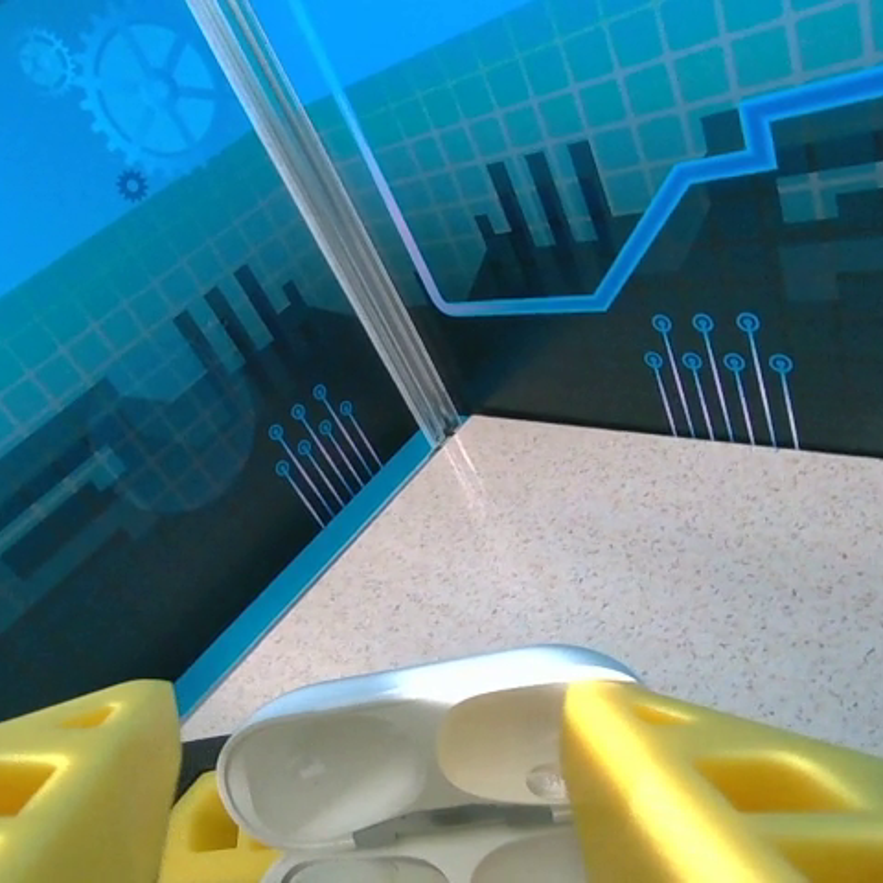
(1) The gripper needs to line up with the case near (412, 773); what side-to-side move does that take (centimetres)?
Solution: 0.6 centimetres to the right
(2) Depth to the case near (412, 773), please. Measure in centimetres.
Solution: approximately 9.3 centimetres
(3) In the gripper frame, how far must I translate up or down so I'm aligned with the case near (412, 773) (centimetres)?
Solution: 0.6 centimetres down
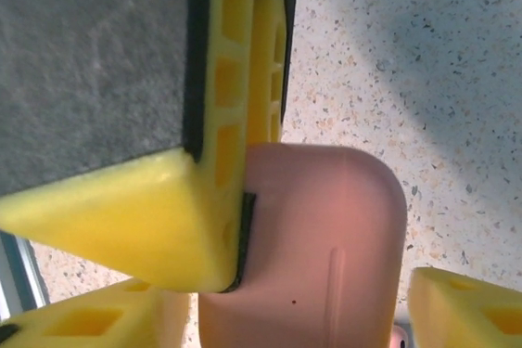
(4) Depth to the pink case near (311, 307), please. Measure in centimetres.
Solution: approximately 7.2 centimetres
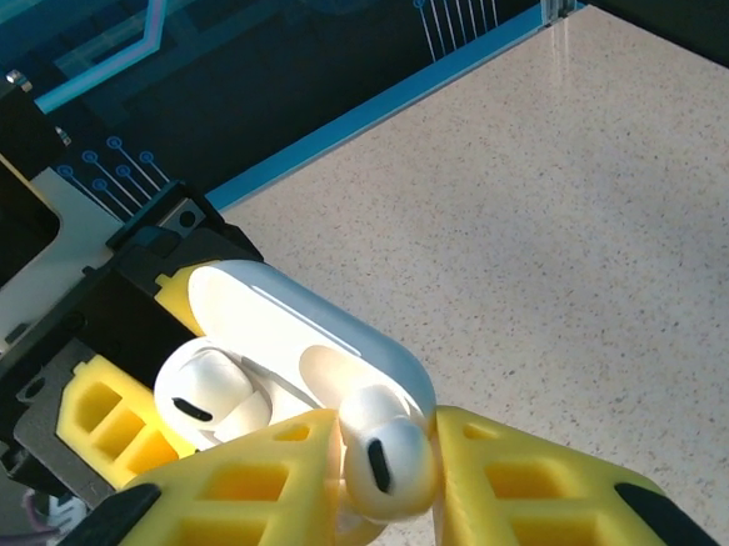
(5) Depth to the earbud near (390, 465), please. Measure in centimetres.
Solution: approximately 7.5 centimetres
